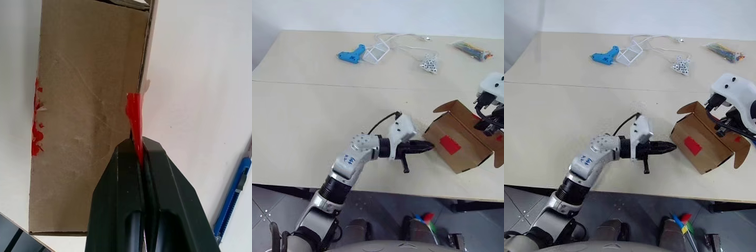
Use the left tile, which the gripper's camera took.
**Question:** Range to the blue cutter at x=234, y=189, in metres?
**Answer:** 0.249m.

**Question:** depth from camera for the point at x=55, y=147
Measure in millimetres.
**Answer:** It's roughly 109mm from the lens.

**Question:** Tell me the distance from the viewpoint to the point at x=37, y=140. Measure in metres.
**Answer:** About 0.107m from the camera.

